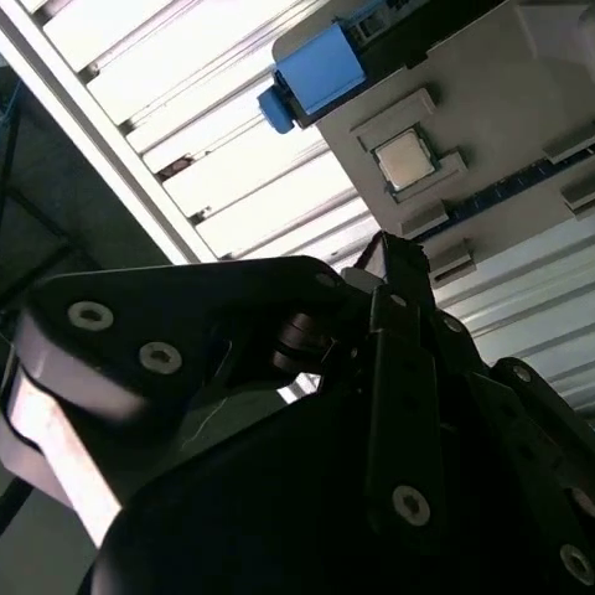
- the small silver chip real width (centimetres): 3.2
- viewer distance to the small silver chip (centimetres): 33.5
